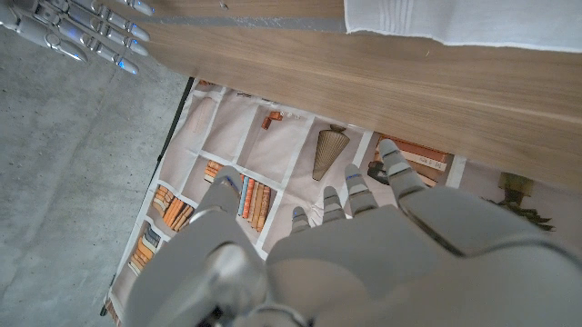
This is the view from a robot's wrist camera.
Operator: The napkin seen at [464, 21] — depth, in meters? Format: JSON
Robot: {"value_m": 0.171}
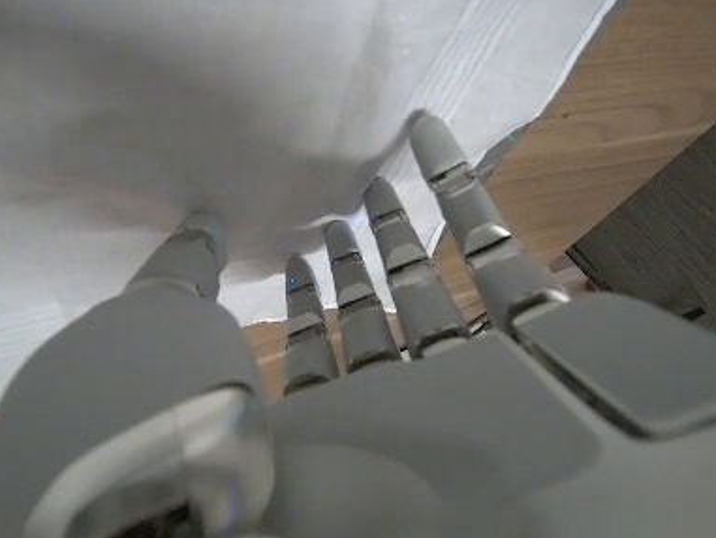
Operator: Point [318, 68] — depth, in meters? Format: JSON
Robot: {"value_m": 0.116}
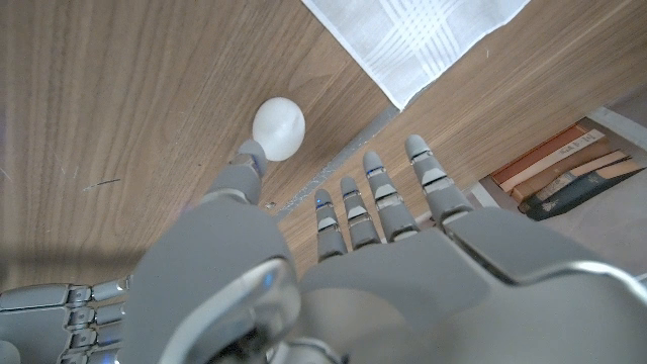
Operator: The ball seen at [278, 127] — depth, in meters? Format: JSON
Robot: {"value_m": 0.177}
